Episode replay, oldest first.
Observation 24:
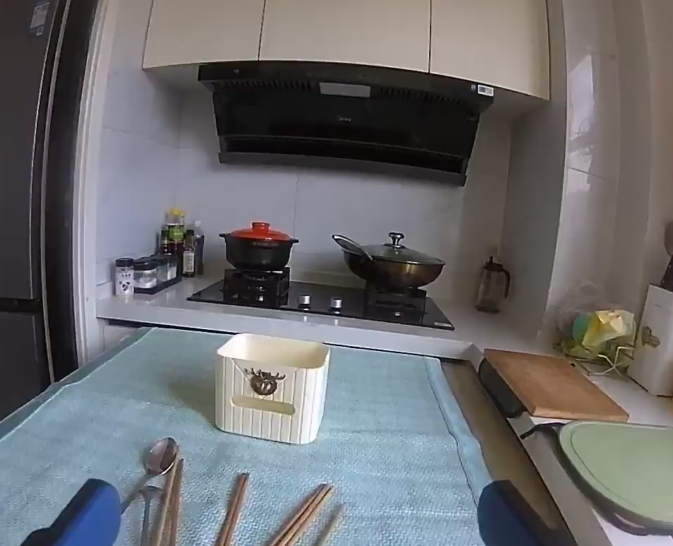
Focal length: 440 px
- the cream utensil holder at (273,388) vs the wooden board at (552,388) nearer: cream utensil holder
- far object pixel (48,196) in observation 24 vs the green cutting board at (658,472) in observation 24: pixel (48,196) in observation 24
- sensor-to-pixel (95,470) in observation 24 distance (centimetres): 46
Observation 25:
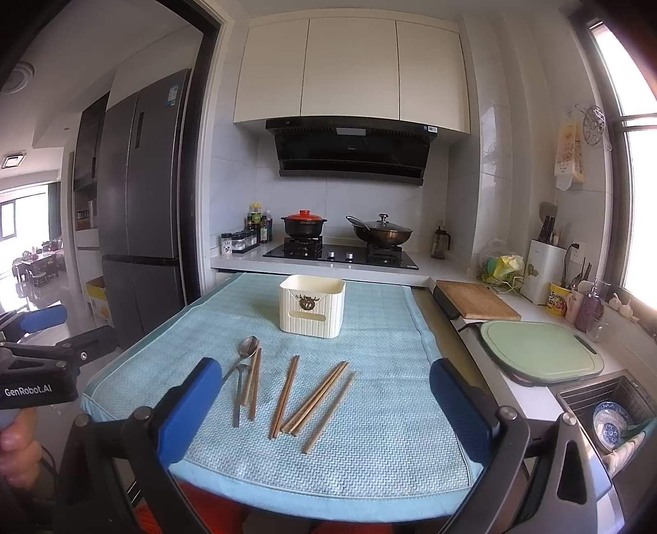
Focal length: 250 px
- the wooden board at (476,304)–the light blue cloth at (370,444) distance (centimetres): 57
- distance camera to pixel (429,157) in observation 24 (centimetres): 146
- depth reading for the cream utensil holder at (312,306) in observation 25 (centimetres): 62
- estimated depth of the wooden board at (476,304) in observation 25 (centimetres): 68
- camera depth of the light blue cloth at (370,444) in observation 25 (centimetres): 33
